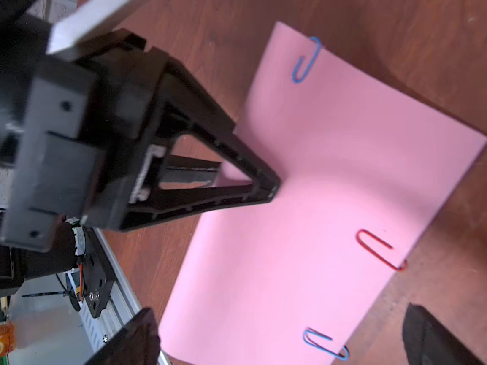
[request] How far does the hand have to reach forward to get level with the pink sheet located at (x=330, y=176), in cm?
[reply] 8.1 cm
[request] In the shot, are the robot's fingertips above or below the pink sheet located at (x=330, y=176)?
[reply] below
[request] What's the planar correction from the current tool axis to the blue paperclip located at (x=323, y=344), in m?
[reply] 0.023 m right, 0.077 m down
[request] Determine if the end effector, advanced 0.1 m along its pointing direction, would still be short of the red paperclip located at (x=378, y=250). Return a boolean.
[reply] false
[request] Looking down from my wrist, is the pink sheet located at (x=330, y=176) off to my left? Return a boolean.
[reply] false
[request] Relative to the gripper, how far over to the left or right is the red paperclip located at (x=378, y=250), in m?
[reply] 0.049 m right
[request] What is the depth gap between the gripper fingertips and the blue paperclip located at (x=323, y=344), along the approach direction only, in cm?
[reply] 4.3 cm
